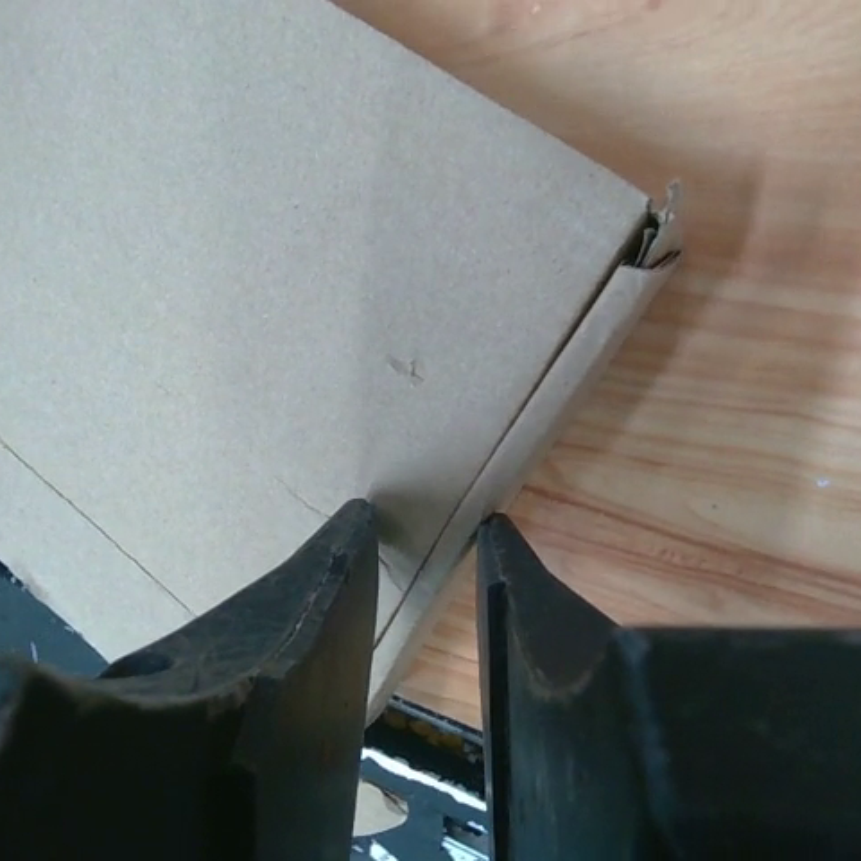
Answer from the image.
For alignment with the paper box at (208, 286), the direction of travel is left.
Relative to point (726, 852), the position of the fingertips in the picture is higher.
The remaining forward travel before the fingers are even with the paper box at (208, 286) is 3.4 centimetres.
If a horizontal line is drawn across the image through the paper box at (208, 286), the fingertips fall below it.
